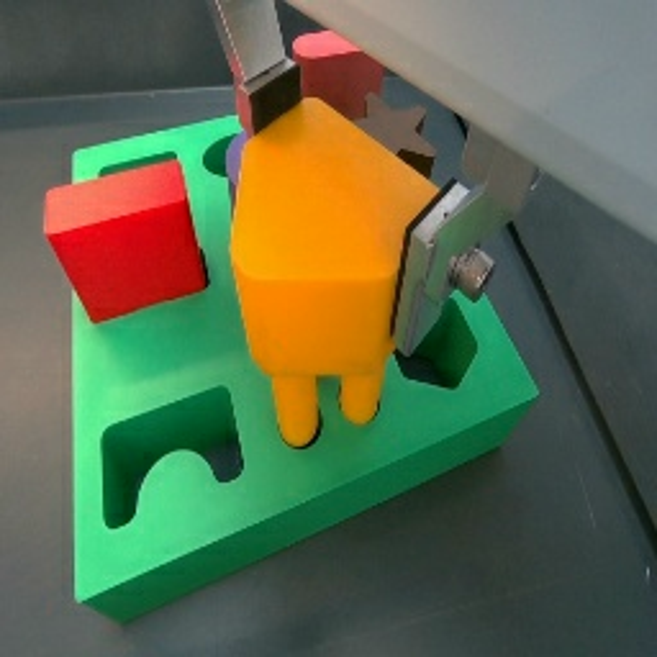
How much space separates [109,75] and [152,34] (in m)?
0.055

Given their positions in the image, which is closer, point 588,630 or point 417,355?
point 588,630

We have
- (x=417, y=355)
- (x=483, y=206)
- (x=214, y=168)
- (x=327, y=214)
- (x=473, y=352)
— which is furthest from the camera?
(x=214, y=168)

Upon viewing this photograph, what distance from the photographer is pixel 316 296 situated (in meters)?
0.108

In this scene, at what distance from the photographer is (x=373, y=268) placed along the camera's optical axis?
0.105 m

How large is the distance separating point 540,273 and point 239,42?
268mm

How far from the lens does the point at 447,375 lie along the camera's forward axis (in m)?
0.260

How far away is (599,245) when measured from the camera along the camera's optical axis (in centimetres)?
28.0

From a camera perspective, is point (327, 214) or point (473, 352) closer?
point (327, 214)

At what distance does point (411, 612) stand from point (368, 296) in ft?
0.517

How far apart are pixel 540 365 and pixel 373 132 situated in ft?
0.561

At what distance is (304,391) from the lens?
0.154m

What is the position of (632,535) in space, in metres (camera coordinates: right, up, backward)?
(0.181, -0.090, -0.231)

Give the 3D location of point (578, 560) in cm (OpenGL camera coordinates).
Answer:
(14.5, -9.8, -22.2)

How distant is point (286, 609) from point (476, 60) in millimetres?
204

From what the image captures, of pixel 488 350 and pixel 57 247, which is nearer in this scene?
pixel 57 247

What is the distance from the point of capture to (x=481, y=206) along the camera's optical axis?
93mm

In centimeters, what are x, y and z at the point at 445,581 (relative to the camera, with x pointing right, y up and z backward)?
(6.7, -10.2, -21.4)

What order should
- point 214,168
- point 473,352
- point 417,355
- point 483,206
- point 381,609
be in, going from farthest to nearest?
point 214,168 → point 417,355 → point 473,352 → point 381,609 → point 483,206

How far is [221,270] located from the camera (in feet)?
0.778

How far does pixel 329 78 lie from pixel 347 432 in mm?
177

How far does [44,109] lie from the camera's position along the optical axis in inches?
15.01

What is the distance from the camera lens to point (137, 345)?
0.212 meters
